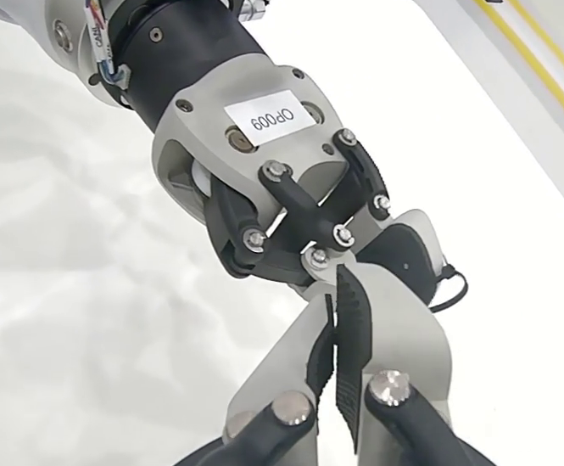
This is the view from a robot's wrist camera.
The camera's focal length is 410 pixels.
Tell me if the spot at (x=304, y=398) is beyond 1 inch from the camera.
Answer:
Yes.
Tell me if the spot at (x=447, y=216) is beyond 30 inches from the camera.
Answer:
No.
Tell me if the spot at (x=349, y=452) is beyond 5 inches from the camera.
Answer:
Yes.
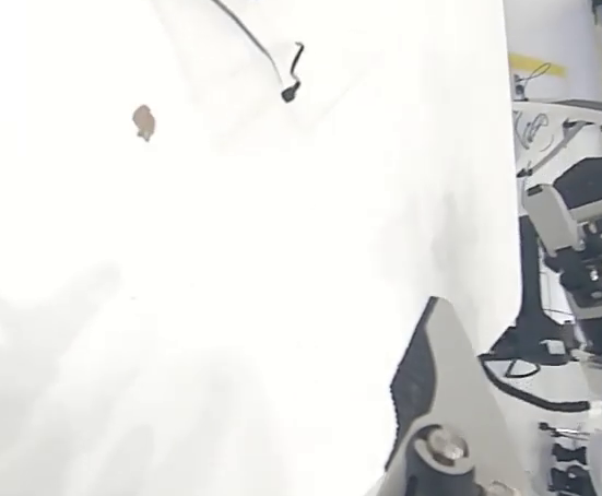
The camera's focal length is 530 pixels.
Tell me if the spot at (x=375, y=189) is beyond 7.4 inches from the camera.
Answer:
Yes.
Tell me if the spot at (x=490, y=1) is beyond 10 inches from the camera.
Answer:
Yes.
Tell me if the spot at (x=109, y=47) is beyond 4 inches from the camera.
Answer:
Yes.
